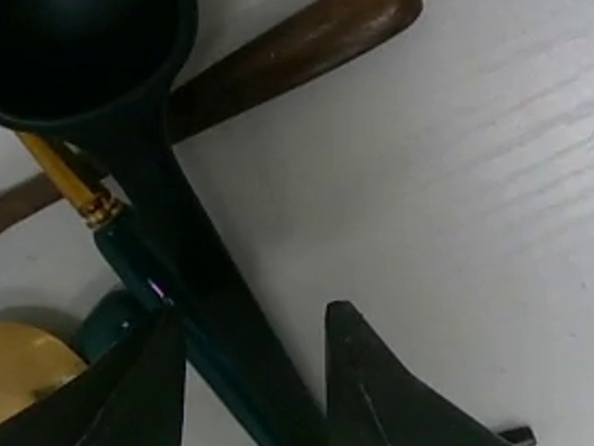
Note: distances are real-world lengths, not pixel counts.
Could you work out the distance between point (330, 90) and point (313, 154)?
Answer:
I'd say 1.3 cm.
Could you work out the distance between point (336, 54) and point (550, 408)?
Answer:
I'd say 9.5 cm.
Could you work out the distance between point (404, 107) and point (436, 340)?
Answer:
I'd say 5.4 cm.
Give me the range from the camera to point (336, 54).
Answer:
Approximately 14.5 cm.
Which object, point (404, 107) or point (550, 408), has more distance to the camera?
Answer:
Point (550, 408) is the more distant one.
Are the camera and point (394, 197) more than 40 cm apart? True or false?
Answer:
false
